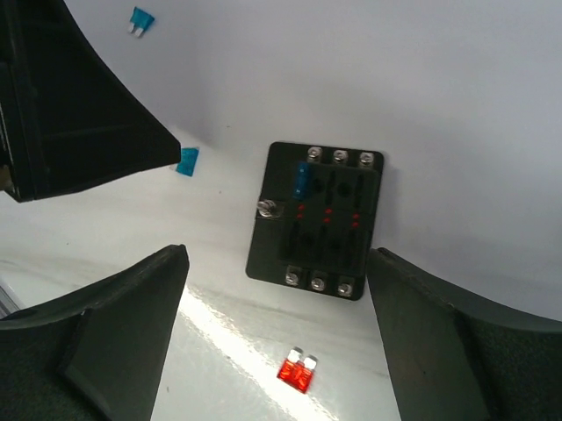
So is point <350, 367> further from the camera than 10 centimeters, would you say? Answer: yes
From this vantage point, how far off is point <160, 233>? Answer in a sentence. Answer: Point <160, 233> appears at a camera distance of 23.3 centimeters.
Give the depth of point <97, 321> relative to the camera. Answer in a sentence. Answer: The distance from the camera to point <97, 321> is 7.8 centimeters.
Checking: how far is point <160, 233> from point <97, 321>? Answer in a sentence. Answer: Going straight from point <160, 233> to point <97, 321> covers 16.1 centimeters.
Next: point <409, 363> or point <282, 27>, which is closer to the camera? Answer in a sentence. Answer: Of point <409, 363> and point <282, 27>, the shallower in depth is point <409, 363>.
Tell me if point <197, 198> is farther away than point <342, 212>. Answer: yes
